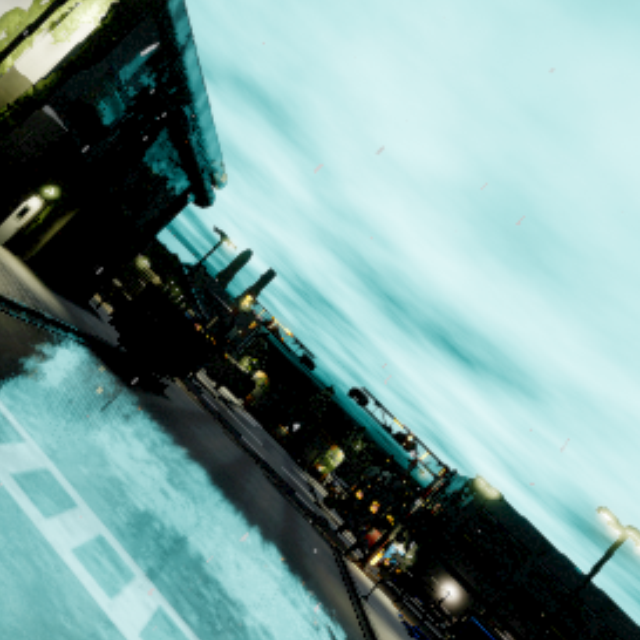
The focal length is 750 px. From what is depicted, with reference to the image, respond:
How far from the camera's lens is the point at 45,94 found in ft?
71.0

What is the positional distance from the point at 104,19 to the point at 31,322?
9.67 metres

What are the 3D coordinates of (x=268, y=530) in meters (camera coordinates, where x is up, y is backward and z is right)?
(-8.07, -31.90, -2.47)

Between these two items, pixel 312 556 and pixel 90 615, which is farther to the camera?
pixel 312 556

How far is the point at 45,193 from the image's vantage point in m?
28.1

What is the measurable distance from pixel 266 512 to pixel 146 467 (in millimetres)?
17070

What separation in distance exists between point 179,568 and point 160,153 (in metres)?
23.5

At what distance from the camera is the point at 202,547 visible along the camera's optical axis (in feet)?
61.4

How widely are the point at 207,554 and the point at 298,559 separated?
598 inches

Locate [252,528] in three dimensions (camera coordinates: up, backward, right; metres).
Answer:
(-7.15, -28.42, -2.78)

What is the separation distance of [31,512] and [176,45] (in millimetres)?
19346

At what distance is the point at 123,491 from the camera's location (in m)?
16.2

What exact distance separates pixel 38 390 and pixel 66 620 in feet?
27.4

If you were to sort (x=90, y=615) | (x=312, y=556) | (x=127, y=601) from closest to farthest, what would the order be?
(x=90, y=615), (x=127, y=601), (x=312, y=556)

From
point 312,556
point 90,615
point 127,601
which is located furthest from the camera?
point 312,556

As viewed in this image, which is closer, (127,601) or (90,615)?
(90,615)

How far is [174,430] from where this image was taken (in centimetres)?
3182

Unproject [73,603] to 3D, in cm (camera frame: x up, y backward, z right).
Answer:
(-344, -959, -313)

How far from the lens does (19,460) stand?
1178cm

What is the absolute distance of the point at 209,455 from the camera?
35.3m

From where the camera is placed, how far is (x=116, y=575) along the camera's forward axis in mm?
11769

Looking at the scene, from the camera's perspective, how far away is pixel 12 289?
73.7 ft
